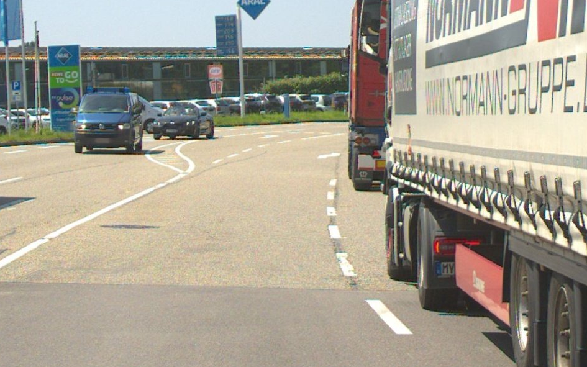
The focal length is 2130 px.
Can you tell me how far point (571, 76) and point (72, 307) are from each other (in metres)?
8.34

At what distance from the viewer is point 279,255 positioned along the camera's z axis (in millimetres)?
23656

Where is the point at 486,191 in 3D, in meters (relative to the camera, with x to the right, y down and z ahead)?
(1.17, 0.05, 12.92)

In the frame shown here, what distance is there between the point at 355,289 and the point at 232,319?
3574 millimetres

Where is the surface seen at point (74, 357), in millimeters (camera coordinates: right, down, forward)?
(-1400, 1106, 13587)

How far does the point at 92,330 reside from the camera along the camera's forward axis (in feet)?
50.6

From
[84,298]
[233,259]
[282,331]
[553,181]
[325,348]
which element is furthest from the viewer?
[233,259]

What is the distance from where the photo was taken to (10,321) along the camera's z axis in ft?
51.9

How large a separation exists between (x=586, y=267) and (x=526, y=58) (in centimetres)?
167

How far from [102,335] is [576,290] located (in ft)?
17.8

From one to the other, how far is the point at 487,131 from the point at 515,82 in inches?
56.7

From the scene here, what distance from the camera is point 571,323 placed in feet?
33.7

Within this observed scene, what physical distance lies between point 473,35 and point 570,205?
3814 millimetres

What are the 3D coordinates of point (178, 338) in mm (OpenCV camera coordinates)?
(-802, 1078, 14895)

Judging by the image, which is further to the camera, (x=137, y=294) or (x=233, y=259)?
(x=233, y=259)

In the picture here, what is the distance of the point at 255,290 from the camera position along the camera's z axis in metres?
19.1

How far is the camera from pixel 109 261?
72.1 ft

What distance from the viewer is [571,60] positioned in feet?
31.1

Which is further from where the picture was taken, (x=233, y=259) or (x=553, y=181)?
(x=233, y=259)

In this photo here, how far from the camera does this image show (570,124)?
9.57 meters

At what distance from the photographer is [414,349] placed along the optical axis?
1422 cm

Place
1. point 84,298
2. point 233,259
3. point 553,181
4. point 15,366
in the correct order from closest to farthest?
point 553,181 < point 15,366 < point 84,298 < point 233,259
